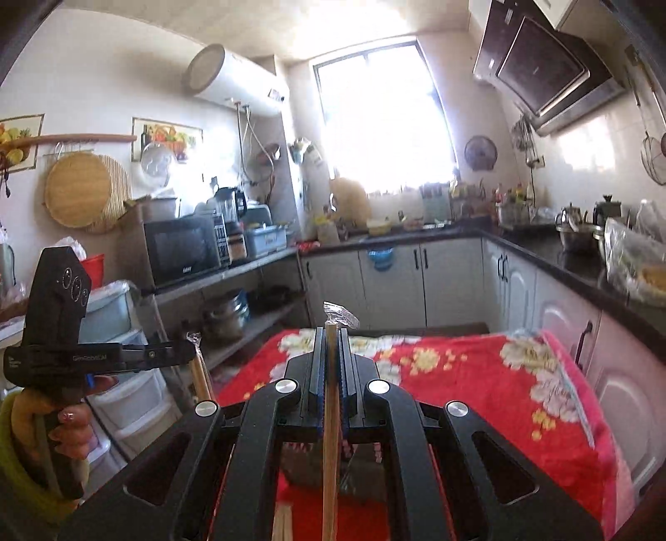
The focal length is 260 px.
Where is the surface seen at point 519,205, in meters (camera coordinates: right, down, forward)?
(1.079, -0.391, 1.141)

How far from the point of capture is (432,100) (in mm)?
1783

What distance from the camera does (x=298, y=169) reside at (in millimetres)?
2113

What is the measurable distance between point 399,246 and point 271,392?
5.209 ft

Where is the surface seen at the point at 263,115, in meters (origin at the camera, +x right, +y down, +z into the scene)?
(-0.577, -1.341, 1.819)

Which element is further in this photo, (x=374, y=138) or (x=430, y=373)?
(x=374, y=138)

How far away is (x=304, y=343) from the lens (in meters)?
0.687

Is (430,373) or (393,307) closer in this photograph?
(430,373)

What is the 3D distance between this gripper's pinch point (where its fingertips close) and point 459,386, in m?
0.404

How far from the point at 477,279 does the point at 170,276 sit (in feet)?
5.504

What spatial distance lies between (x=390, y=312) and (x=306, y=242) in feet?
2.674

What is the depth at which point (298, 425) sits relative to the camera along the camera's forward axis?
0.215ft

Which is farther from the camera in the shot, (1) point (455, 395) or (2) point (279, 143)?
(2) point (279, 143)

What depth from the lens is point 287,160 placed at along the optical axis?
196.8cm

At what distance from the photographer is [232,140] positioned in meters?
1.695

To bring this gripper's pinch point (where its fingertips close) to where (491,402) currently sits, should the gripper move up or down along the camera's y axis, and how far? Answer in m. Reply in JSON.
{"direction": "down", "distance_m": 0.184}

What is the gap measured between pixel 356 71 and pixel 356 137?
786mm

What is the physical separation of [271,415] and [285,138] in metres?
2.249

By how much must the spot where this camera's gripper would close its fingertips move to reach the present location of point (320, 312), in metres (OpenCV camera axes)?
(-0.086, 0.255, 1.771)

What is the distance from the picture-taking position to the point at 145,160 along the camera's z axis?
40.20 inches

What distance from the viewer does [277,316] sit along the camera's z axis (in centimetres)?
150.7

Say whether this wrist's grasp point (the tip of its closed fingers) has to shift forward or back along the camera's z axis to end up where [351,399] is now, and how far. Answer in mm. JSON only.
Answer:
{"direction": "back", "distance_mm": 54}

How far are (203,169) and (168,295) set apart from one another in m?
1.034

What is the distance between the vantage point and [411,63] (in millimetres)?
1757

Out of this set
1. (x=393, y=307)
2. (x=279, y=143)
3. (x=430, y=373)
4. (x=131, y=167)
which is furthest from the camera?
(x=279, y=143)

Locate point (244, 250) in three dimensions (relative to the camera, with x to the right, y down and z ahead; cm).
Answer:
(-46.6, -12.3, 130.5)

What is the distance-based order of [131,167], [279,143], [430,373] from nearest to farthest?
[430,373], [131,167], [279,143]
